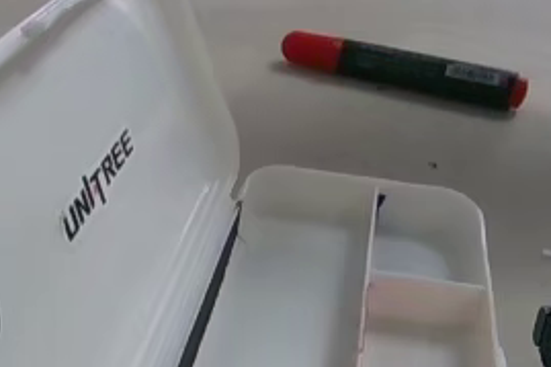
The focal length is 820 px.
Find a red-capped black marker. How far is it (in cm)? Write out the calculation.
Location: (328, 54)
Edges: (282, 43), (525, 95)
Apparent span = √((525 - 282)² + (95 - 43)²) = 249 px
Actual span ≈ 13.6 cm
Distance = focal length · actual span / apparent span = 820 · 13.6 / 249 = 44.8 cm
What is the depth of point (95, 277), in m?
0.223
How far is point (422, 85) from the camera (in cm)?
43.8
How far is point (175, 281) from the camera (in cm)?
26.6
